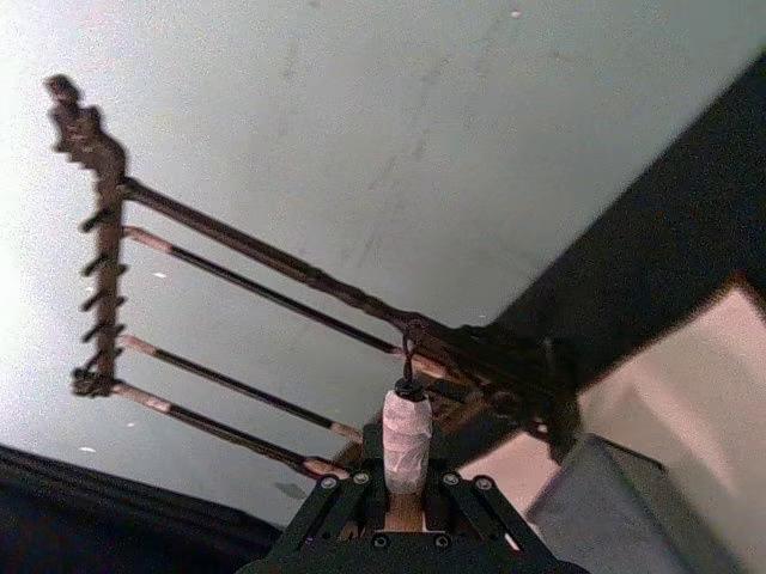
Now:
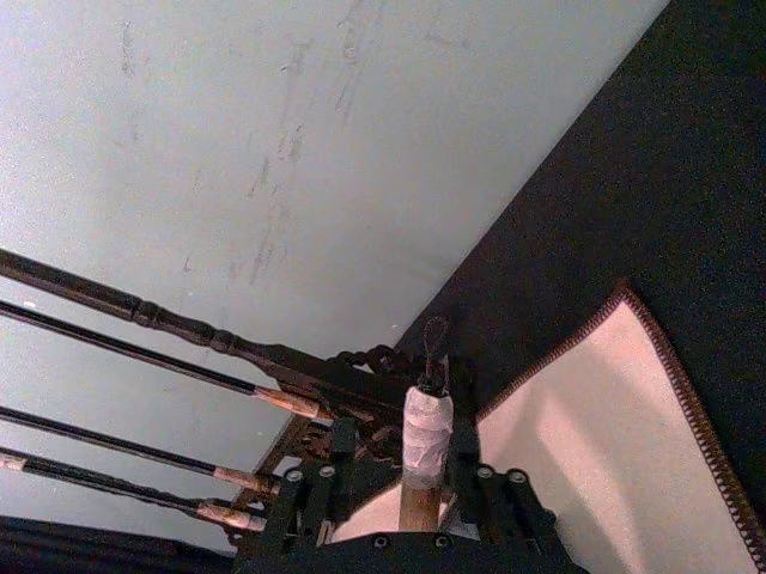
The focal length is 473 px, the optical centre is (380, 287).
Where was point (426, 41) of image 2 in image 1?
[552, 59]
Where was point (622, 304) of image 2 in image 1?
[735, 292]
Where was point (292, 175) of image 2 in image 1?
[413, 171]
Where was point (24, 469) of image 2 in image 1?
[169, 412]
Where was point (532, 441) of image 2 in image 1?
[637, 409]
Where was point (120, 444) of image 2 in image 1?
[258, 393]
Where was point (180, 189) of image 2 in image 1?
[311, 180]
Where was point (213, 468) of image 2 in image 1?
[331, 423]
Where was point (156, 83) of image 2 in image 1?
[309, 88]
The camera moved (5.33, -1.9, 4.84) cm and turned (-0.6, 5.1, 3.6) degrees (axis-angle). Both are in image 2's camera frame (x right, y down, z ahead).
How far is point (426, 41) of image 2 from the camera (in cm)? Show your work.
In image 1: (552, 59)
Lens distortion: small
Without the rotation = (552, 59) rotated by (0.6, -5.1, -3.6) degrees = (492, 50)
Parallax in x = 492 - 426 = 66 px
Pixels from centre = 492 - 380 = 112 px
Depth = (focal length * move right - pixels from centre * move ahead) / parallax = (473 * 5.33 - 112 * 4.84) / 66 = (2521.09 - 542.08) / 66 = 1979.01 / 66 = 30.0 cm
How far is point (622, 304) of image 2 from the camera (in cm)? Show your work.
In image 1: (735, 292)
Lens distortion: small
Without the rotation = (735, 292) rotated by (0.6, -5.1, -3.6) degrees = (673, 267)
Parallax in x = 673 - 622 = 51 px
Pixels from centre = 673 - 380 = 293 px
Depth = (focal length * move right - pixels from centre * move ahead) / parallax = (473 * 5.33 - 293 * 4.84) / 51 = (2521.09 - 1418.12) / 51 = 1102.97 / 51 = 21.6 cm
